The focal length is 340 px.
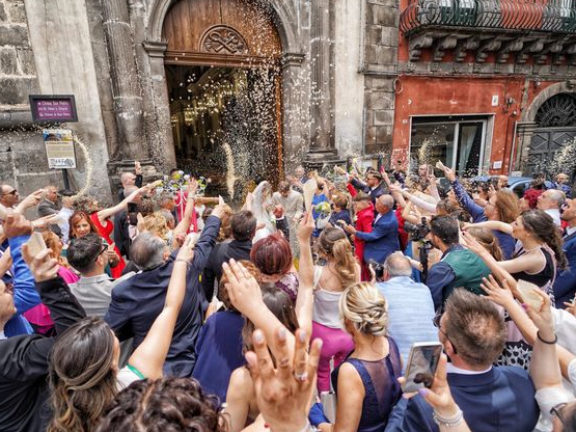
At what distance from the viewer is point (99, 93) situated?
20.2 feet

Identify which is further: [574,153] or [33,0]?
[574,153]

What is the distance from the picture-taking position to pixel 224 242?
305 centimetres

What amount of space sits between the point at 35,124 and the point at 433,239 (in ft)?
21.1

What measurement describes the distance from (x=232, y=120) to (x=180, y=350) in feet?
28.7

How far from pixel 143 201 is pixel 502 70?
10.8 metres

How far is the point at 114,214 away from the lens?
14.6 feet

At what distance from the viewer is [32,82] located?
564cm

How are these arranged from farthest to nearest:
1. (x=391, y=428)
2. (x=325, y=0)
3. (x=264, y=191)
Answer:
1. (x=325, y=0)
2. (x=264, y=191)
3. (x=391, y=428)

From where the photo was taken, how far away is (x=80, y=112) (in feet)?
20.0

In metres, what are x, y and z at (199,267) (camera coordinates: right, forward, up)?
(-0.60, 2.28, -0.35)

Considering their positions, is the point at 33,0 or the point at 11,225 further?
the point at 33,0

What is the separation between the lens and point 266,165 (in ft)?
28.6

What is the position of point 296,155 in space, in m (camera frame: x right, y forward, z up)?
(0.19, 8.23, 1.46)

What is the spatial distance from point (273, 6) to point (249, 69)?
1.37 m

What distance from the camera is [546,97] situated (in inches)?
422

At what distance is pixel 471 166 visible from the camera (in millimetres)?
10764

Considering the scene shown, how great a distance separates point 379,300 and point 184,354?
129 cm

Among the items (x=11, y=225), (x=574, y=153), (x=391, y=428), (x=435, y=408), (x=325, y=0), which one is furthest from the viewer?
(x=574, y=153)

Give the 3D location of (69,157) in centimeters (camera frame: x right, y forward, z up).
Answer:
(-363, 552, 97)

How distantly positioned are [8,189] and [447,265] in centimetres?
459

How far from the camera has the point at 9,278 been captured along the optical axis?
2545mm

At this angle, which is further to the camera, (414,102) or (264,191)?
(414,102)
